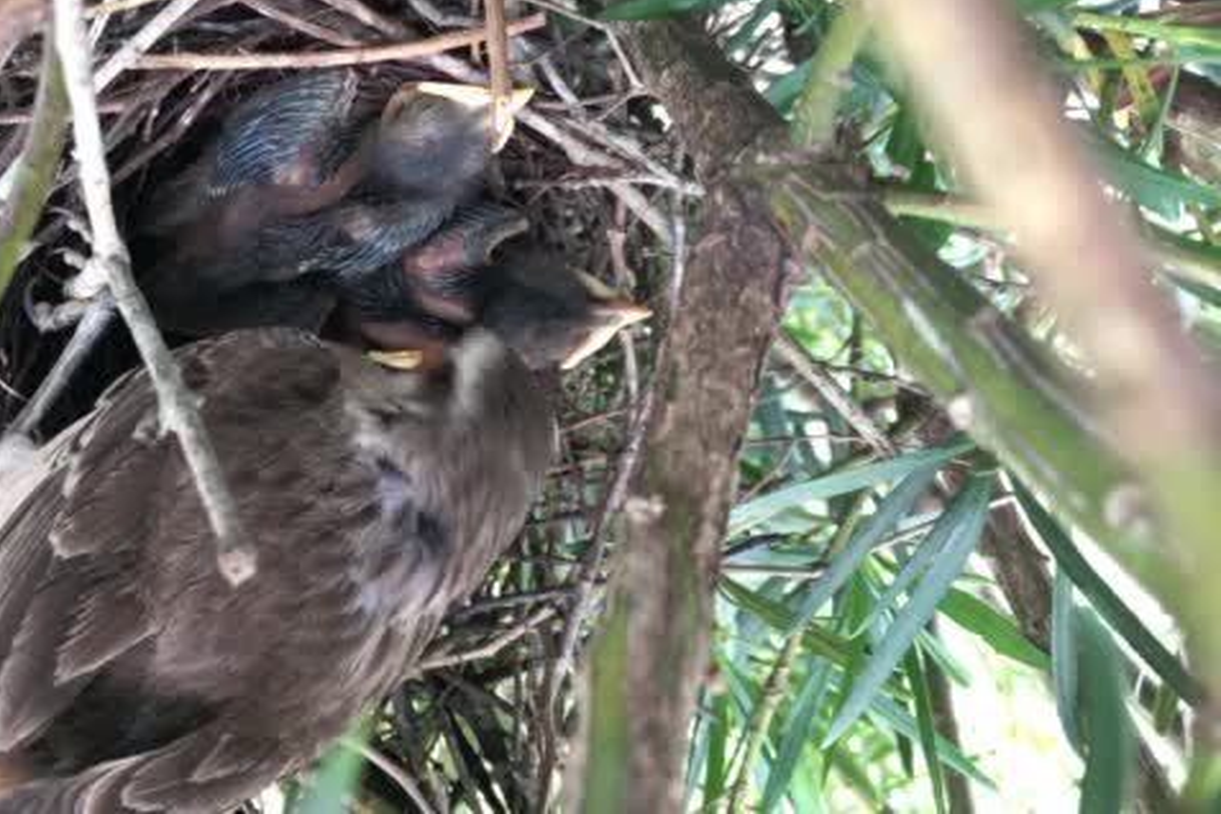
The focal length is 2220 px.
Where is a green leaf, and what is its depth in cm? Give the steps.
Location: (920, 600)
Edge pixels: (830, 741), (989, 477)
Size in the image = sqrt((989 - 830)^2 + (741 - 477)^2) = 308 px
Actual size: about 7.5 cm
Distance = focal length * actual size / size in the image = 2220 * 7.5 / 308 = 54.1 cm
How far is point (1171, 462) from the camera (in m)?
0.301
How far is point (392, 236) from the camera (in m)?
0.659
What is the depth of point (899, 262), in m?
0.381
